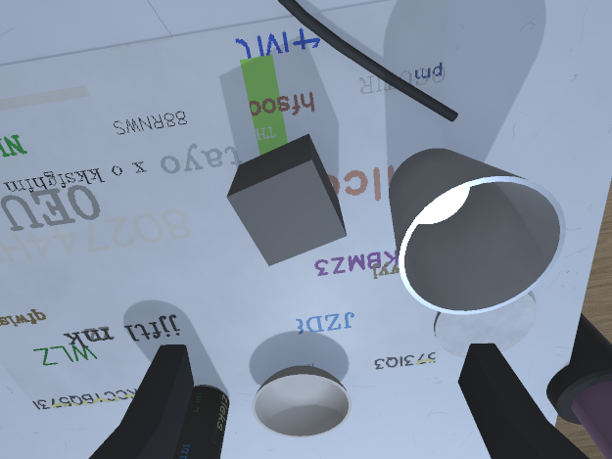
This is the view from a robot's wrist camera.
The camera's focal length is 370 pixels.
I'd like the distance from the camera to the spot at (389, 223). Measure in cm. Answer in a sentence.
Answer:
Relative to the camera, the spot at (389, 223) sits at a depth of 30.3cm.
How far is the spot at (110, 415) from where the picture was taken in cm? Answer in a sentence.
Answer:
Seen from the camera, the spot at (110, 415) lies at a depth of 41.6cm.
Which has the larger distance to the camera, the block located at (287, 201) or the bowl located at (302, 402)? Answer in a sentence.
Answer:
Given the block located at (287, 201) and the bowl located at (302, 402), the farther one from the lens is the bowl.
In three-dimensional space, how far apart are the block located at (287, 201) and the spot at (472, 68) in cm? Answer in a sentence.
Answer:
The vector from the block located at (287, 201) to the spot at (472, 68) has a length of 15.3cm.
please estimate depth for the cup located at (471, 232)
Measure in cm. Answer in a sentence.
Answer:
The cup located at (471, 232) has a depth from the camera of 27.3cm.
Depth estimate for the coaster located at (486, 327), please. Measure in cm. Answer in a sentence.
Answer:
The camera sees the coaster located at (486, 327) at a depth of 35.6cm.
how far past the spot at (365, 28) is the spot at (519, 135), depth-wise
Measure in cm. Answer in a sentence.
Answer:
In this image, the spot at (519, 135) is behind the spot at (365, 28) by roughly 3.7cm.
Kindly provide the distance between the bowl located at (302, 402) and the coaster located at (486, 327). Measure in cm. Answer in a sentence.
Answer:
distance from the bowl located at (302, 402) to the coaster located at (486, 327) is roughly 20.5cm
